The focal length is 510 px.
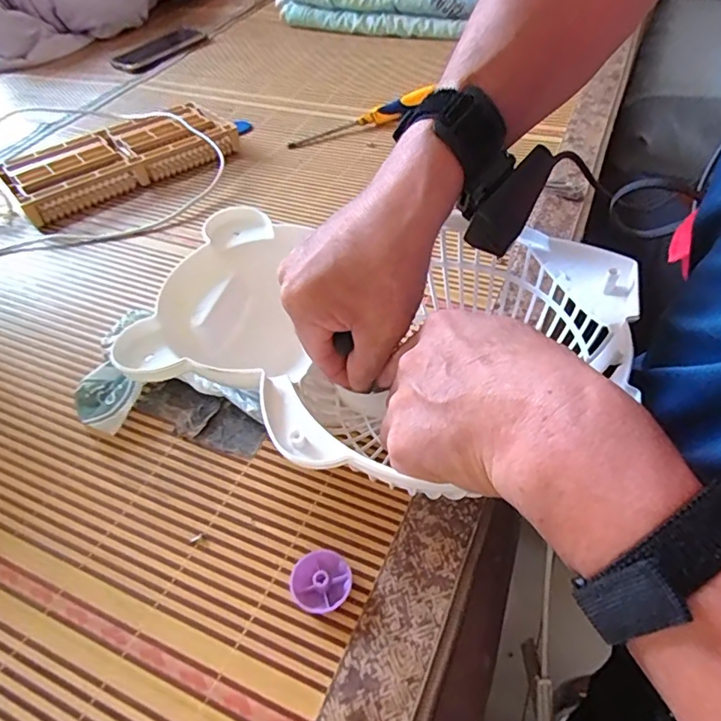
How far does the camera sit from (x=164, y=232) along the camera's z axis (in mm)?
560

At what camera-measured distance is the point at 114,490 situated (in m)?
0.361

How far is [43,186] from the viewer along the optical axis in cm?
58.7

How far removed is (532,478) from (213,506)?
0.227 m

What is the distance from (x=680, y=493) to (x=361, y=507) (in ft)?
0.664

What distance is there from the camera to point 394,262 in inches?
11.78

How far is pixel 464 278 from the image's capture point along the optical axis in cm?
42.1

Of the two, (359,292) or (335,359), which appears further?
(335,359)

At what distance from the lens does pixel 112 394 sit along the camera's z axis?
1.289 feet

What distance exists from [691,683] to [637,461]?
0.073 metres

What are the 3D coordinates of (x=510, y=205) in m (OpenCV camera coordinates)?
(0.091, -0.093, 0.313)

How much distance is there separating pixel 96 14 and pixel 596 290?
1.102 meters

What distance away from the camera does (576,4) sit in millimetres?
294

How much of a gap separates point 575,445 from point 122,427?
0.323 metres

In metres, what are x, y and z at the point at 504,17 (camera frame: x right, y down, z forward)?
(0.082, -0.194, 0.296)

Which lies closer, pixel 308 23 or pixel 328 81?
pixel 328 81

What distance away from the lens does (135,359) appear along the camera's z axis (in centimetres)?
33.9

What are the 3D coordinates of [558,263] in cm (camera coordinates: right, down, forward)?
(14.3, -6.9, 36.9)

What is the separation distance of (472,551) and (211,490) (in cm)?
17.9

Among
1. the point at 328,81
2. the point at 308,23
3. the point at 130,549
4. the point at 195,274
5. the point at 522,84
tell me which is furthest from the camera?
the point at 308,23

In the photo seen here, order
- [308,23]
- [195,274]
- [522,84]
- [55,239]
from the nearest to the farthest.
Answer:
[522,84] → [195,274] → [55,239] → [308,23]

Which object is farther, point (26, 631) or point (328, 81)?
point (328, 81)

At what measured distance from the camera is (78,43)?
3.346 feet
